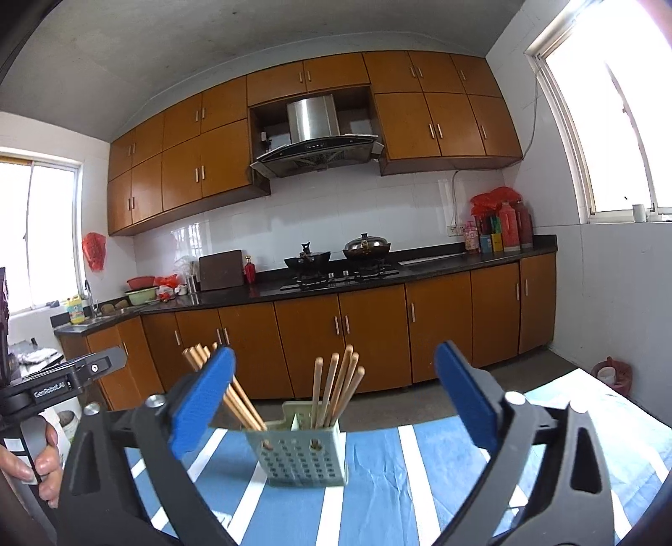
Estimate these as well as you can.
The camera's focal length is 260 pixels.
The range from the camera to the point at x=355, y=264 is 1.74 meters.
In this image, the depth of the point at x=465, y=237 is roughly 1.87 meters.
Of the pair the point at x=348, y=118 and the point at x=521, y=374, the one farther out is the point at x=348, y=118.
